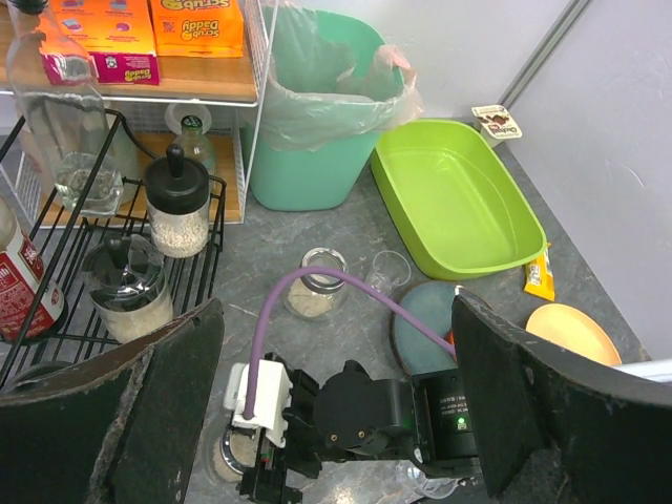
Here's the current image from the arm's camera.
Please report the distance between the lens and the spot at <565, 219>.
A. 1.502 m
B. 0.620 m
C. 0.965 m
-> C
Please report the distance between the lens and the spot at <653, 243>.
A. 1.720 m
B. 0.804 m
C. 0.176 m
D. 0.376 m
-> B
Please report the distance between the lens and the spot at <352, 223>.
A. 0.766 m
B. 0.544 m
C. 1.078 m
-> A
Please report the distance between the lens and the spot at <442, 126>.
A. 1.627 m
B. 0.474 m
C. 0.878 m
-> C
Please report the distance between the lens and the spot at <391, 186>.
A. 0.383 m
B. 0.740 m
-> B
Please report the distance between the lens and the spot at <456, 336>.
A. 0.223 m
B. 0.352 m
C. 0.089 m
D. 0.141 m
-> D
